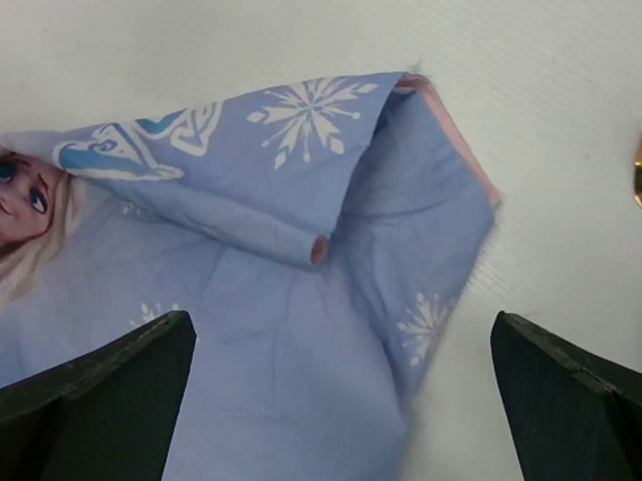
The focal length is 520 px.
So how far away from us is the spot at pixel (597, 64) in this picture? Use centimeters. 28.3
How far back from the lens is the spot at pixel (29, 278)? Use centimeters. 34.6
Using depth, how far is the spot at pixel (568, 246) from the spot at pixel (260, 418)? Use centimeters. 19.7
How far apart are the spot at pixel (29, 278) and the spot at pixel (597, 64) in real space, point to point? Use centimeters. 37.2
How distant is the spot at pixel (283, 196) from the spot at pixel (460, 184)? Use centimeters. 9.9
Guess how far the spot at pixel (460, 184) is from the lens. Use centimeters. 29.0
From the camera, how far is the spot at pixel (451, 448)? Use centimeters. 27.6
